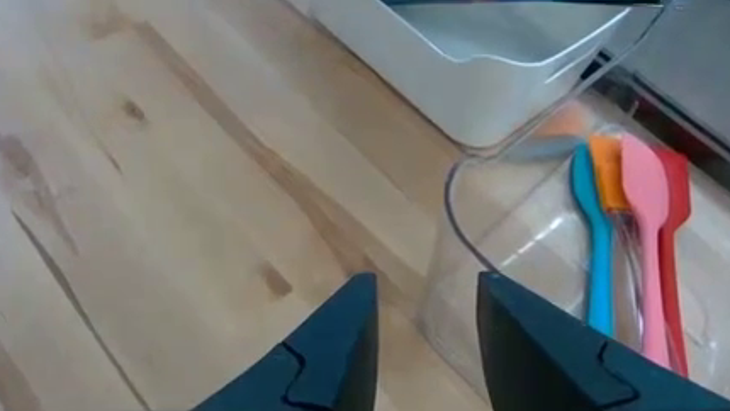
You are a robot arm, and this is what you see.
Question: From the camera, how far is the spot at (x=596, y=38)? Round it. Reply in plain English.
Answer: The spot at (x=596, y=38) sits 32 centimetres from the camera.

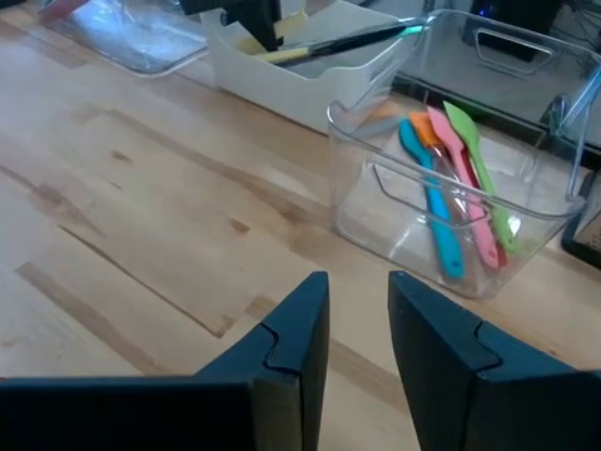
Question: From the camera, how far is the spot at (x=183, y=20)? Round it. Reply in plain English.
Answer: The spot at (x=183, y=20) sits 59 centimetres from the camera.

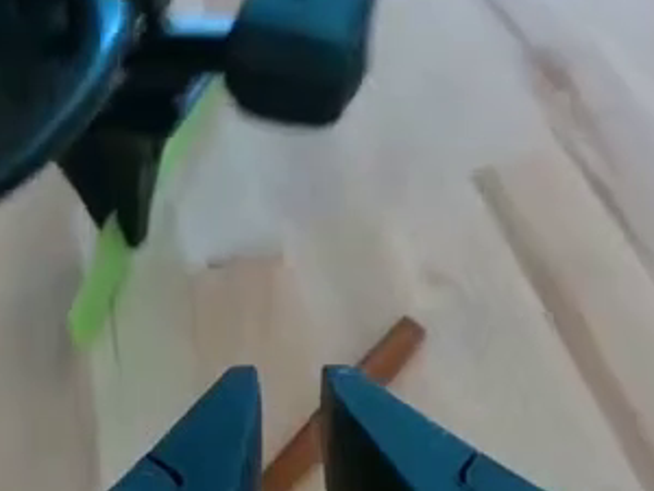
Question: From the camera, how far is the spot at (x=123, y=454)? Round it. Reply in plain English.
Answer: The spot at (x=123, y=454) sits 26 centimetres from the camera.

